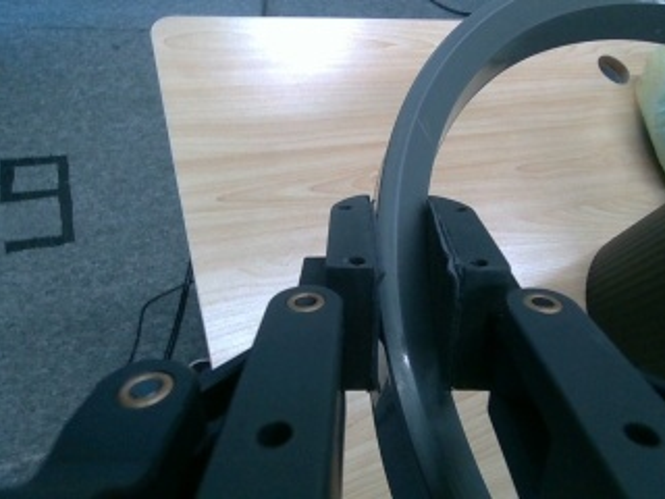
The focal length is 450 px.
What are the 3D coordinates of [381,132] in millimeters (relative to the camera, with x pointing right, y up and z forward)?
(48, 113, 433)

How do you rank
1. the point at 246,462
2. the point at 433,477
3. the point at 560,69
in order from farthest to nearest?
the point at 560,69 > the point at 433,477 > the point at 246,462

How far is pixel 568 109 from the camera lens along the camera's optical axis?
50.5cm

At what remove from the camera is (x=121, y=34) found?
121.4 cm

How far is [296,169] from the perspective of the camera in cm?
39.6

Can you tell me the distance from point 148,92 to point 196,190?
92.3 centimetres

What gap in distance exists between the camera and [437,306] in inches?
3.50

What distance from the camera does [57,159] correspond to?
40.76 inches

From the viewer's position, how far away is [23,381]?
2.783 feet

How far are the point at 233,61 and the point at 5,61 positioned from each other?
986mm

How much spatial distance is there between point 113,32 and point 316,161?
108.8 cm

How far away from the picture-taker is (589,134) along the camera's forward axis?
1.625 feet

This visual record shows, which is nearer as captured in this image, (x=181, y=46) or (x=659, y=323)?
(x=659, y=323)

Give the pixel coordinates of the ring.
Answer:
(410, 208)

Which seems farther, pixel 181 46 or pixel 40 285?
pixel 40 285

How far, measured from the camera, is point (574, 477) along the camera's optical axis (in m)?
0.05

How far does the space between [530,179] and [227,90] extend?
30.8 centimetres

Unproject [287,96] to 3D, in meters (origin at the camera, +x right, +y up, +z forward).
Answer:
(-0.041, 0.143, 0.427)
